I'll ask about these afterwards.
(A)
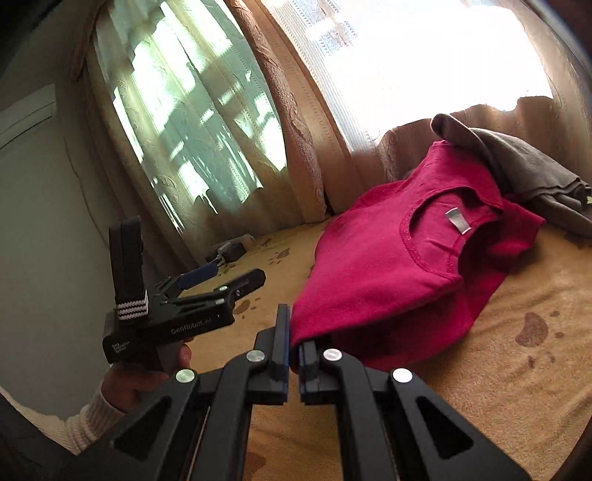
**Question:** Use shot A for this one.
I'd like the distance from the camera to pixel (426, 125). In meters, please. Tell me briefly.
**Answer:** 0.382 m from the camera.

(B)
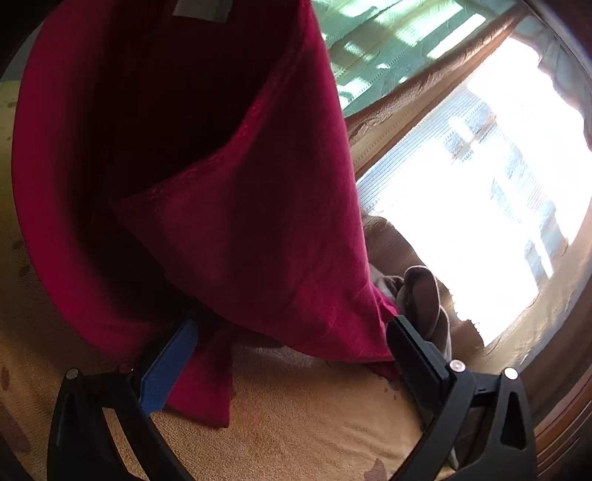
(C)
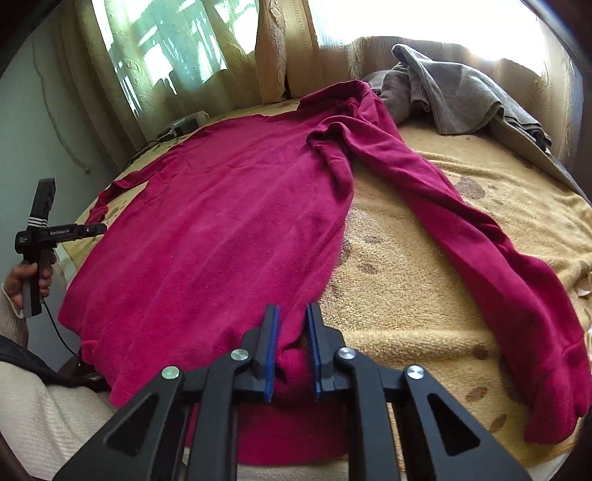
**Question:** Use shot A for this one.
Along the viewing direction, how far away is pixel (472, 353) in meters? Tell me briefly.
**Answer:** Roughly 0.135 m from the viewpoint.

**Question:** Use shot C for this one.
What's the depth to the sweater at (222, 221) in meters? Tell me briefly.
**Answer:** It's about 0.197 m away.

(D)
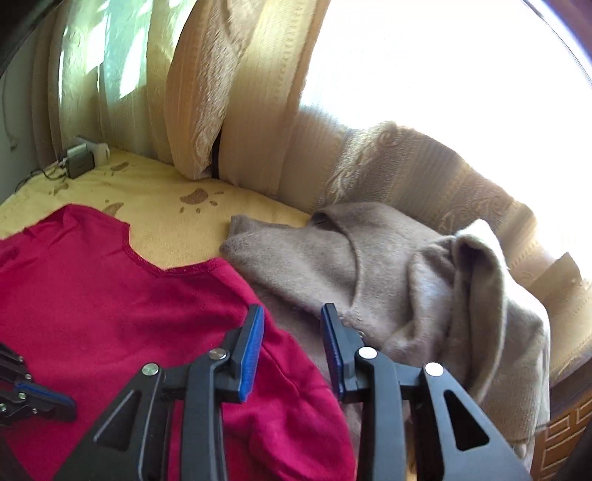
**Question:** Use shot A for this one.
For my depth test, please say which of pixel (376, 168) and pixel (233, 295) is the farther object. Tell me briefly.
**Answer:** My answer is pixel (376, 168).

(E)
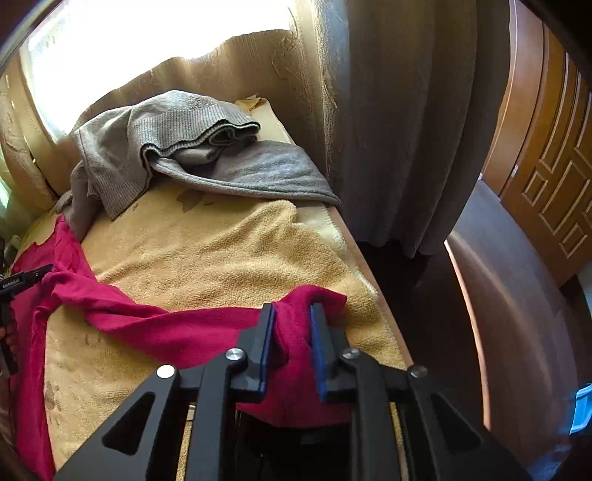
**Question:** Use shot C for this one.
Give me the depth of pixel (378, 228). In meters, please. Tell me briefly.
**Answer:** Somewhere near 0.159 m.

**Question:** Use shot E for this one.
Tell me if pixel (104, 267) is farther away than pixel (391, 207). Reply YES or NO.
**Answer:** NO

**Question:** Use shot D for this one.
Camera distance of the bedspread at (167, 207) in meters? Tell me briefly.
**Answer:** The depth is 0.288 m.

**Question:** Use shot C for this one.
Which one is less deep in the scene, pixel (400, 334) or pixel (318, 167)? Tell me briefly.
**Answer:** I'd say pixel (400, 334).

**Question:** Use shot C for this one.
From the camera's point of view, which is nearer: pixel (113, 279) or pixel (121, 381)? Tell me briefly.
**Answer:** Pixel (121, 381) sits closer.

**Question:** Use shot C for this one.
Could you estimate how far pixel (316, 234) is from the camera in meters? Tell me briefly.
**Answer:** 0.160 m from the camera.

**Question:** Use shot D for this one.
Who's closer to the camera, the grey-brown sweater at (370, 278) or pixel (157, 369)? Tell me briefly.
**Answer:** I'd say pixel (157, 369).

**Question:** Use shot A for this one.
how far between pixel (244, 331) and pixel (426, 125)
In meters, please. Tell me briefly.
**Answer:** Close to 0.555 m.

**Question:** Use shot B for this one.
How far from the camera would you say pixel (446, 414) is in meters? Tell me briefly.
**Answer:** Roughly 0.041 m.

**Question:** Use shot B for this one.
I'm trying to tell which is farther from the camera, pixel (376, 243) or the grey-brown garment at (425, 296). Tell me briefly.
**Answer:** I'd go with pixel (376, 243).

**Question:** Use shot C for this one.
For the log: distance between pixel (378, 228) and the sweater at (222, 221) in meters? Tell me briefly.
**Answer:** Around 0.132 m.

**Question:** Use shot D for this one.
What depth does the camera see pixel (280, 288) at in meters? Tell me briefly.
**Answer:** Maybe 0.190 m.

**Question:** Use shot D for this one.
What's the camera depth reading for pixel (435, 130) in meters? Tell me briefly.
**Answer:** Around 0.191 m.

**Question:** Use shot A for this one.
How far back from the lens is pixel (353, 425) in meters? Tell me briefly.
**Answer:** Roughly 0.046 m.

